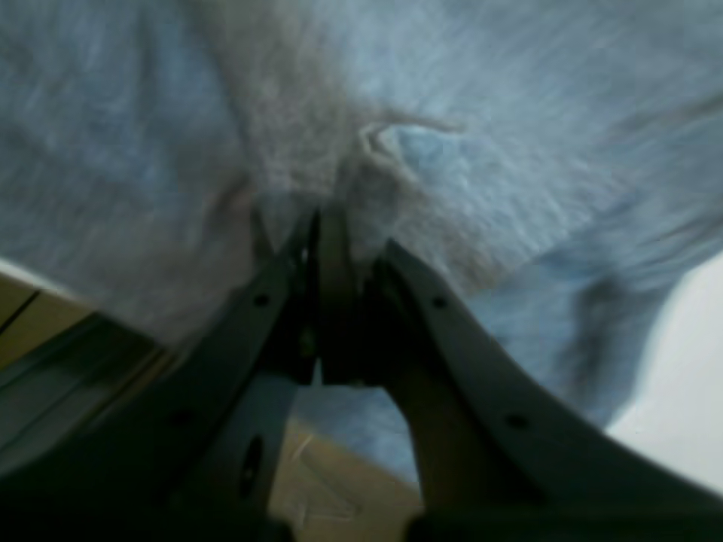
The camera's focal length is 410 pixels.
Query: Report the depth value at the surface at (x=134, y=168).
Result: I'd say 15.9 cm.
Query: Report the depth value at the surface at (x=552, y=96).
Result: Around 14.6 cm.
Query: What is the distance between the camera and the surface at (x=552, y=195)?
Result: About 14.8 cm from the camera.
Query: what depth is the surface at (x=450, y=444) at
Result: Approximately 7.0 cm.
